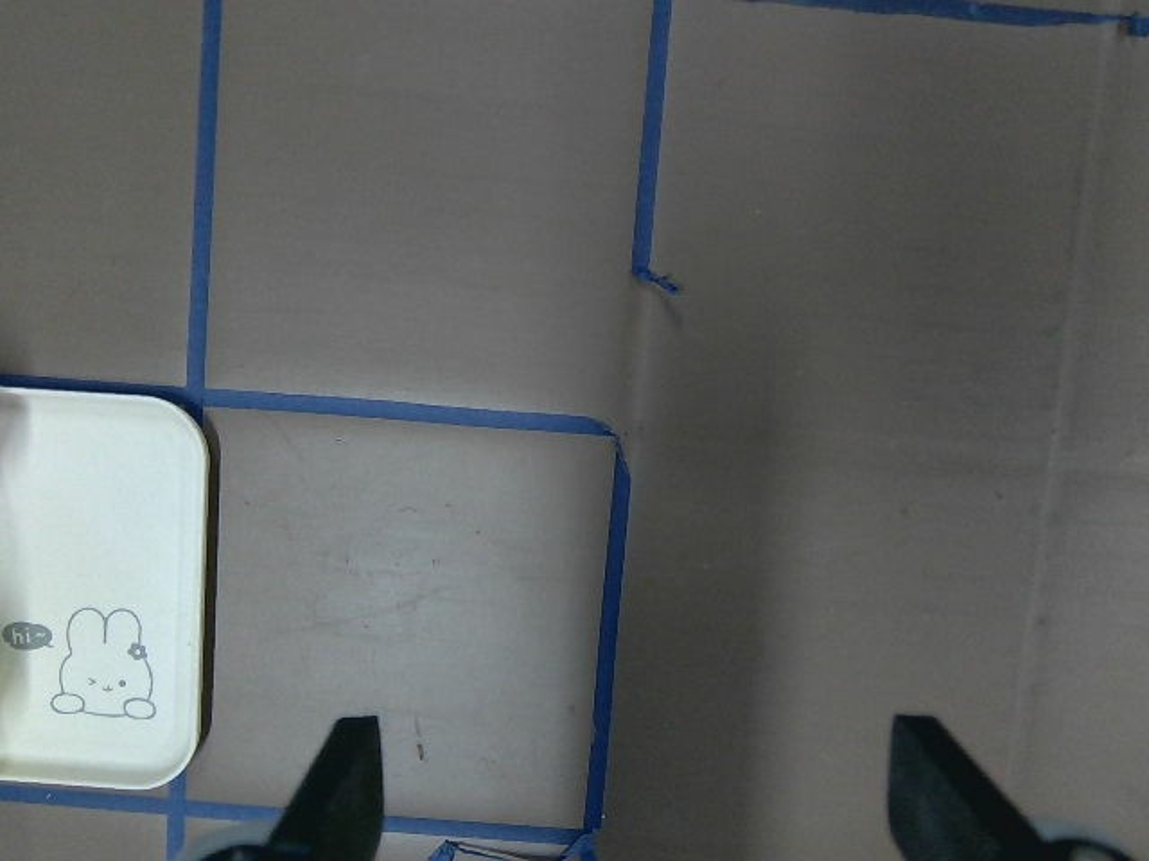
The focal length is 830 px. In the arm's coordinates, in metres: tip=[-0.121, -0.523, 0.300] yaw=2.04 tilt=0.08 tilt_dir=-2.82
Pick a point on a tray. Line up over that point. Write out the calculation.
Tray: at (99, 540)
Going straight down, the gripper lands at: (599, 519)
Gap right in the image: about -0.280 m
Gap up in the image: about -0.007 m
Image right, in the arm's axes = (cos(yaw), sin(yaw)) = (cos(2.04), sin(2.04)) = (-0.452, 0.892)
Image up, in the arm's axes = (-sin(yaw), cos(yaw)) = (-0.892, -0.452)
Move = gap right * image right + gap up * image up = -0.280 * (-0.452, 0.892) + (-0.007) * (-0.892, -0.452) = (0.133, -0.247) m
Goal = tip + move = (-0.121, -0.523) + (0.133, -0.247) = (0.012, -0.770) m
Distance to move = sqrt(0.133^2 + (-0.247)^2) = 0.281 m
Lined up to begin with (within 0.02 m)? 0.281 >= 0.02, so no
